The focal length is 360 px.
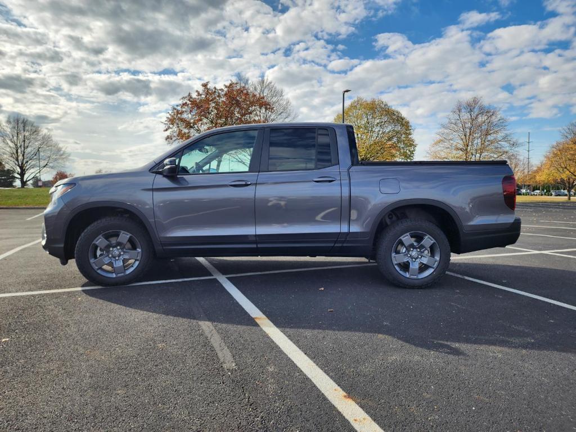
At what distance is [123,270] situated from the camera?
447 cm

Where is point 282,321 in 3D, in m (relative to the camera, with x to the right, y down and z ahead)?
(-0.05, 0.97, 3.33)

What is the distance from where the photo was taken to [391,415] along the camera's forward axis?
6.41 feet

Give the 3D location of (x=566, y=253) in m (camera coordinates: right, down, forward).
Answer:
(5.26, 0.72, 6.82)

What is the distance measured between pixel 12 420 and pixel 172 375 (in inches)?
33.0

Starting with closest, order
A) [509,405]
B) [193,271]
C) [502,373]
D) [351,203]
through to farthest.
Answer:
[509,405]
[502,373]
[351,203]
[193,271]

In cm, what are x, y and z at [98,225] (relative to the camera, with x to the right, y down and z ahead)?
(-229, 11, 435)

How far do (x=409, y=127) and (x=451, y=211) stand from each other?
131 feet

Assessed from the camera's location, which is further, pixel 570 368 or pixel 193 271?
pixel 193 271

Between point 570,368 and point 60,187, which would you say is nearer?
point 570,368

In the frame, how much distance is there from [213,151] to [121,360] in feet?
8.76

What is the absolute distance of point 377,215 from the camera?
4281 millimetres

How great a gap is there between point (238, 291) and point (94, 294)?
1.67 m

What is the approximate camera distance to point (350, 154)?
14.5ft

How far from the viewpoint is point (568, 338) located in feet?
9.72

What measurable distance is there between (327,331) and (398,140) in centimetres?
4043

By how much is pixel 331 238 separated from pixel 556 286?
2.95 metres

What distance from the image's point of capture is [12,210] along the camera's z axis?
20.1m

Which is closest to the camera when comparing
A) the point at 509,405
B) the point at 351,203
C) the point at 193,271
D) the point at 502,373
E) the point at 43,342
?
the point at 509,405

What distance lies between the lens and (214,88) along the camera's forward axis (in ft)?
77.9

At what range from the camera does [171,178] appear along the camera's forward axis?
4363mm

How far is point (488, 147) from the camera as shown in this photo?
37594mm

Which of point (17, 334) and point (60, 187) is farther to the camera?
point (60, 187)
